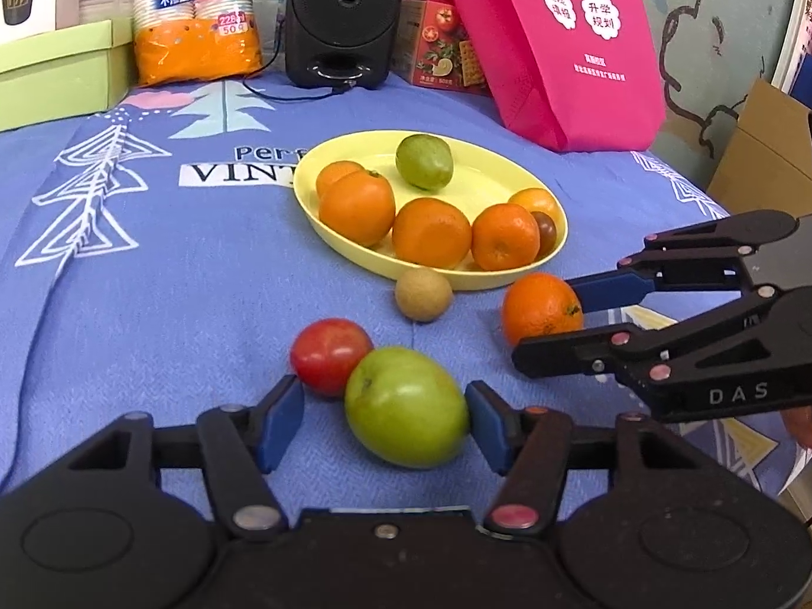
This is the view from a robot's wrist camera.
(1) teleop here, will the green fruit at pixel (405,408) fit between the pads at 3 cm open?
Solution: nope
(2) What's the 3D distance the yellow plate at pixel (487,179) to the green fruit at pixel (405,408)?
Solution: about 26.1 cm
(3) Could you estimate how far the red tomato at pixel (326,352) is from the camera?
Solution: about 15.2 cm
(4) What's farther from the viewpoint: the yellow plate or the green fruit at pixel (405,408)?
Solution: the yellow plate
